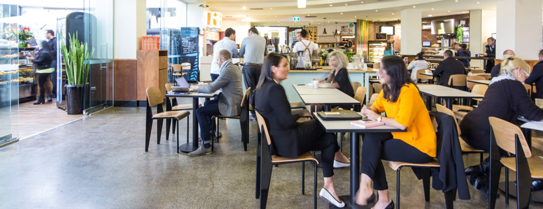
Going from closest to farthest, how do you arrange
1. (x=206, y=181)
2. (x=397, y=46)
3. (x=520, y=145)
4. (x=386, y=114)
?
1. (x=520, y=145)
2. (x=386, y=114)
3. (x=206, y=181)
4. (x=397, y=46)

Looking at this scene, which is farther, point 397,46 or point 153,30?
point 397,46

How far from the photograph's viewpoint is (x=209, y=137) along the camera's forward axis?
4828 mm

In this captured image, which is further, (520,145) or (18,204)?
(18,204)

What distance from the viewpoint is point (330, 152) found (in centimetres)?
309

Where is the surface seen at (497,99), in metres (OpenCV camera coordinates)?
(1.74, -0.04, 3.11)

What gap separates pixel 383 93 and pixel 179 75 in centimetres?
1036

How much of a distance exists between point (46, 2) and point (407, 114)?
32.5 feet

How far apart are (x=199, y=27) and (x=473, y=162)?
37.7ft

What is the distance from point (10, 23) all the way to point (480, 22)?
52.6 ft

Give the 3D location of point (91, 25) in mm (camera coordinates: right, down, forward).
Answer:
(-3444, -1504, 7695)

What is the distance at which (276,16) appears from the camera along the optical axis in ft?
66.4

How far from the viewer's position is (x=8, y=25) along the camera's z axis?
199 inches

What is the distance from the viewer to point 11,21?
509cm

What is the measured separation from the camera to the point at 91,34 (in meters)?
7.74

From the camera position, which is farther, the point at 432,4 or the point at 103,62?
the point at 432,4

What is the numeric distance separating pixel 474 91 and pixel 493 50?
9.54 metres

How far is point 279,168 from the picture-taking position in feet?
13.6

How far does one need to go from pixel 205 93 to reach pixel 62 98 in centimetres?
483

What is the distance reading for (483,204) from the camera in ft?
10.2

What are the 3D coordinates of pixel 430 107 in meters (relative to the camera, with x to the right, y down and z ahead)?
(2.16, 0.04, 5.47)

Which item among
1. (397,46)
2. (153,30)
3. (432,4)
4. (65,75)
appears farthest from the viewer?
(397,46)

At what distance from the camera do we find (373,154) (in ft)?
9.07
